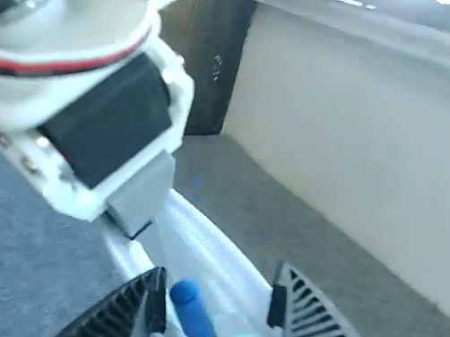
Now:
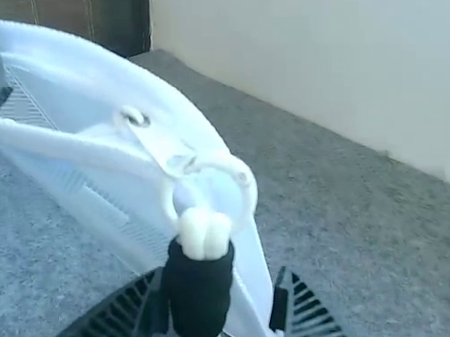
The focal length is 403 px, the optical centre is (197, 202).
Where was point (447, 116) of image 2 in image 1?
out of view
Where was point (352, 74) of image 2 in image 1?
[416, 218]
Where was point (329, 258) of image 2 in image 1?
out of view
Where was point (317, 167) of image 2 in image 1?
[364, 300]
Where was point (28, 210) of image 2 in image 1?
[81, 269]
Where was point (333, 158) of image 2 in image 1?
[382, 294]
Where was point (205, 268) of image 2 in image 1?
moved
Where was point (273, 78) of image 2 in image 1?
[335, 196]
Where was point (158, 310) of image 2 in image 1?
on the gripper
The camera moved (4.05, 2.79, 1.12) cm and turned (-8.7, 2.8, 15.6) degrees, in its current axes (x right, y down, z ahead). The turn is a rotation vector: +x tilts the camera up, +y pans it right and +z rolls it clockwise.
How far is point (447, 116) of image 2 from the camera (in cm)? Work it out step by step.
In image 1: out of view, so can't triangulate
Depth: about 41.5 cm
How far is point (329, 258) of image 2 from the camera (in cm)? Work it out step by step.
In image 1: out of view, so can't triangulate
Depth: about 33.4 cm
